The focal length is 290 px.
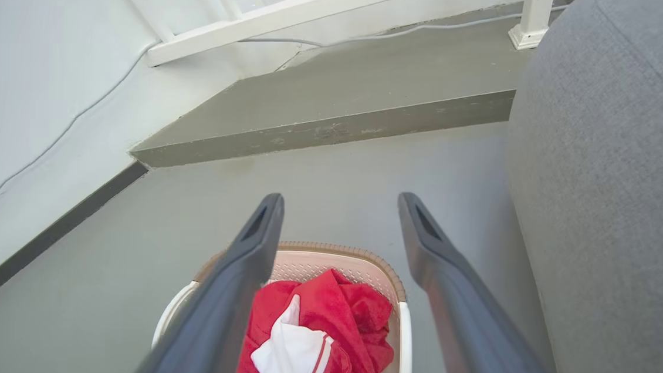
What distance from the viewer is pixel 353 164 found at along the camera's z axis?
612 mm

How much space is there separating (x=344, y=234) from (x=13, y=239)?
0.903m

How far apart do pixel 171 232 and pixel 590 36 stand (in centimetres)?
76.4

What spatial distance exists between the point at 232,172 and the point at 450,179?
50.6cm

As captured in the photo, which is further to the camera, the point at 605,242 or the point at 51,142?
the point at 51,142

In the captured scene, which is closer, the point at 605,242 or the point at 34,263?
the point at 605,242

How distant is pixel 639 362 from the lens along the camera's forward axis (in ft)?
0.496

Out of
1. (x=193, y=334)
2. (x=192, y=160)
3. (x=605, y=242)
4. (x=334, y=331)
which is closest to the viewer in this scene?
(x=193, y=334)

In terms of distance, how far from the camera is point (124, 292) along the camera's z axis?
599 mm

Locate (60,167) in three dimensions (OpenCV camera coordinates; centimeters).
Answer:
(-70.0, -4.8, 70.8)

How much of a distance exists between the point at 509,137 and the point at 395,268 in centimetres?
24.6

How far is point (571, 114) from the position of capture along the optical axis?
220 mm

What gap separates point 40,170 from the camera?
683 mm

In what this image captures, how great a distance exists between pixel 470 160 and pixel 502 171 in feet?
0.185

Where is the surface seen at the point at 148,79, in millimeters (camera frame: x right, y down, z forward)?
(-478, -278, 723)

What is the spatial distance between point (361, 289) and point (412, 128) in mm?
365

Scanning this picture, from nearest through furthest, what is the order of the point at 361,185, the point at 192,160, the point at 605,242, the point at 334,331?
the point at 605,242 → the point at 334,331 → the point at 361,185 → the point at 192,160

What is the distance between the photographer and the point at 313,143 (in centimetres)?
67.4

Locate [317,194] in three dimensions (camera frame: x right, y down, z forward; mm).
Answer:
(-30, 17, 594)

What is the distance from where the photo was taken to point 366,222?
521 millimetres

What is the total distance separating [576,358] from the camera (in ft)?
0.717

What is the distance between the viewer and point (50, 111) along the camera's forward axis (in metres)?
0.634

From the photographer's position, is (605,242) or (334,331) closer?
(605,242)
